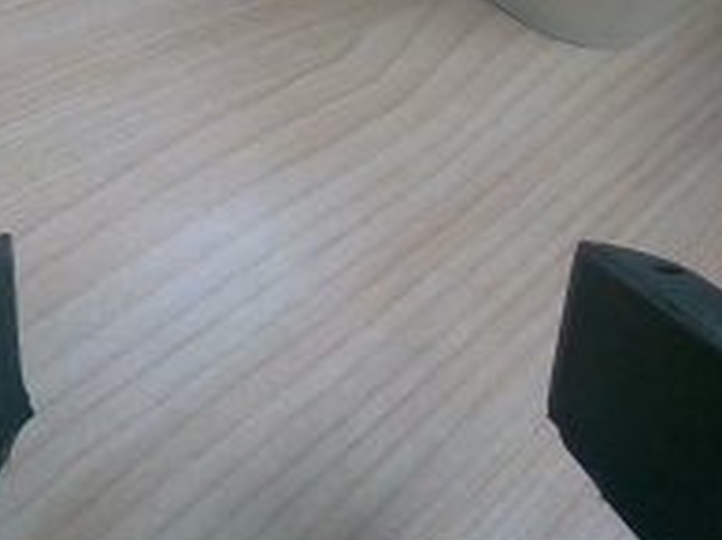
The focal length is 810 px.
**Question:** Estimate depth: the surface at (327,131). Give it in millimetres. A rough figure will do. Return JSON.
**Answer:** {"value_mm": 179}

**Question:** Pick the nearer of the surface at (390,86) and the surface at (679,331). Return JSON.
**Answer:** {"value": "surface at (679,331)"}

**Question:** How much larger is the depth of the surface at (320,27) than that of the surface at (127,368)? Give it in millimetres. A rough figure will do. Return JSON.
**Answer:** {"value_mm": 68}

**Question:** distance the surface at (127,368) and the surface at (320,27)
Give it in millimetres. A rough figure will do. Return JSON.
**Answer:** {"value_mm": 107}

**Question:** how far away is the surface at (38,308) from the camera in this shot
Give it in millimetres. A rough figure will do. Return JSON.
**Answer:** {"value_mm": 133}

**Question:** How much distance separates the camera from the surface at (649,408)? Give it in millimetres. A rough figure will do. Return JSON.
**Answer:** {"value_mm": 88}

